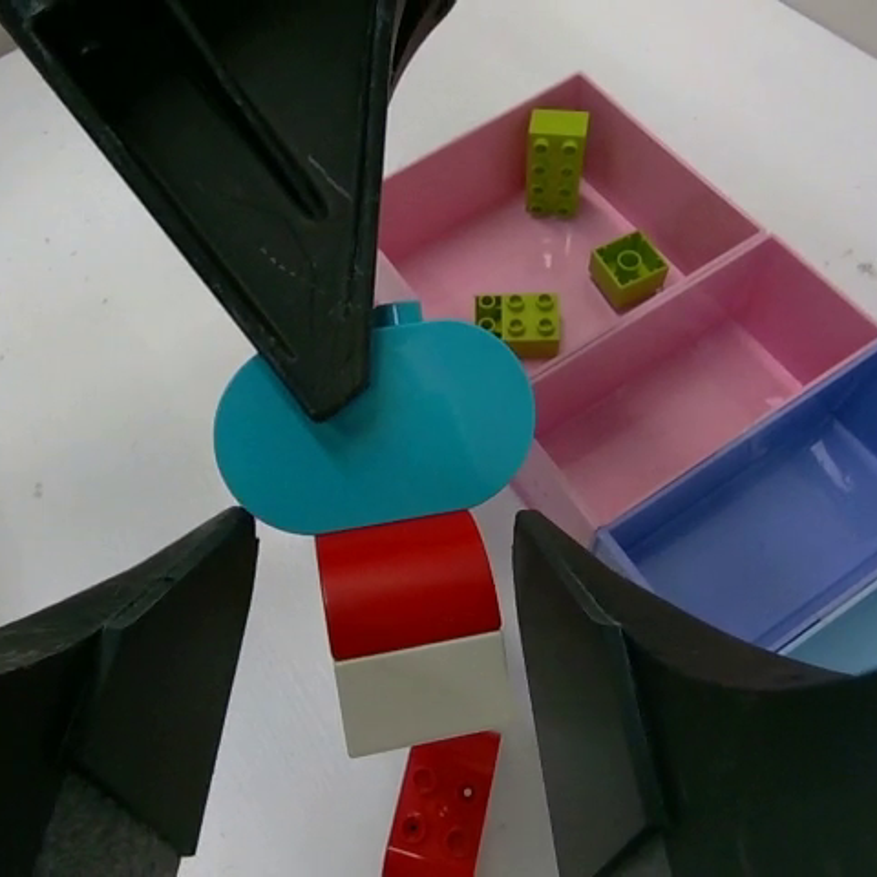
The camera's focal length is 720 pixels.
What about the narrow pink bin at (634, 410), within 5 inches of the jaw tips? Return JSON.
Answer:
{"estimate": false}
